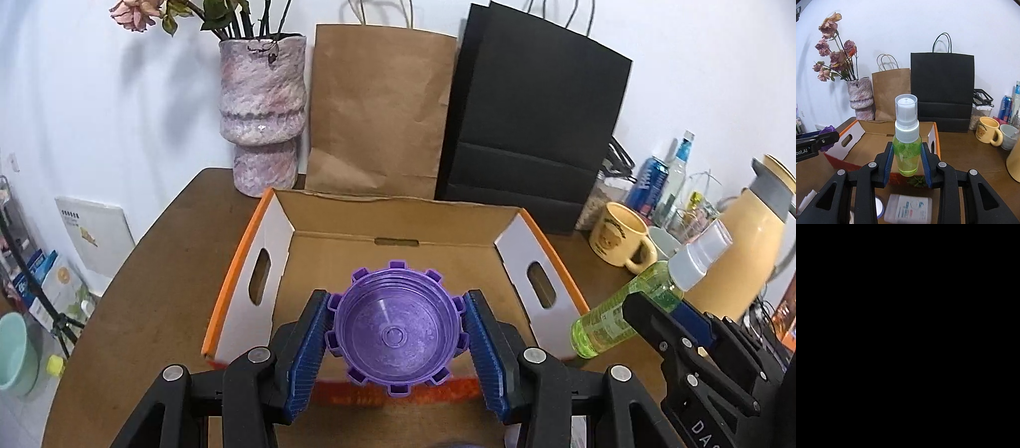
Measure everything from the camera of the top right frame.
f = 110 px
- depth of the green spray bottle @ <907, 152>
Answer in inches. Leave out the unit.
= 4
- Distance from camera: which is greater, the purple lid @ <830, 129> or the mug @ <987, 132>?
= mug
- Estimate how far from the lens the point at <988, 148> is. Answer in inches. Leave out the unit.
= 12
